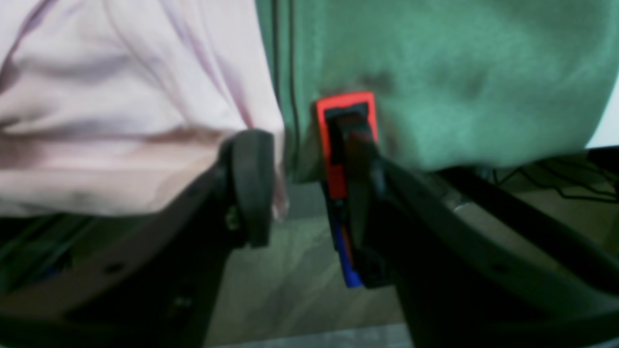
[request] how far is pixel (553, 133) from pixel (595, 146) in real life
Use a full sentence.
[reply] The Euclidean distance from pixel (595, 146) to pixel (553, 133) measures 0.03 meters.
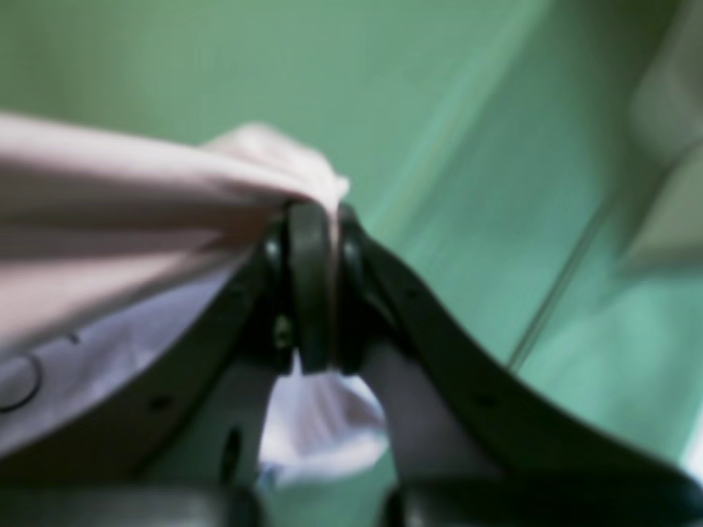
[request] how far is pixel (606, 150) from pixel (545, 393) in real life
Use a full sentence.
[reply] The Euclidean distance from pixel (545, 393) to pixel (606, 150) measures 0.20 meters.
